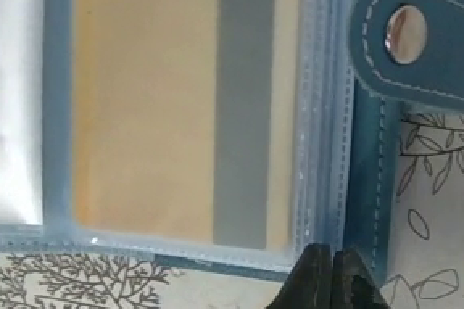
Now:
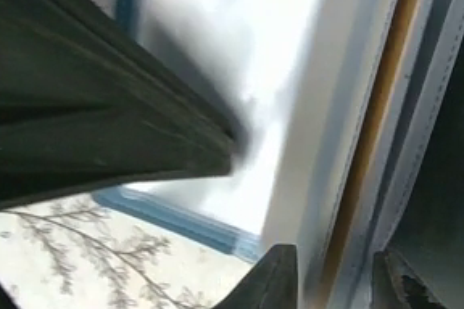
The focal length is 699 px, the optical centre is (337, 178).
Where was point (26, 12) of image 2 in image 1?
moved
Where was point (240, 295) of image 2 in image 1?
on the gripper
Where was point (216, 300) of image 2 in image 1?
out of view
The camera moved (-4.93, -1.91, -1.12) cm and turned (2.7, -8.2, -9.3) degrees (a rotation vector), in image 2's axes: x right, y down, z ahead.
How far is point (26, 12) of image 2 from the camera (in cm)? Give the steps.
Match in image 1: it moved, so can't triangulate
Estimated depth ~ 15.8 cm
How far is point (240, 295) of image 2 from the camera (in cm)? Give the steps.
Match in image 1: it moves with the camera, so can't triangulate
Estimated depth ~ 11.3 cm
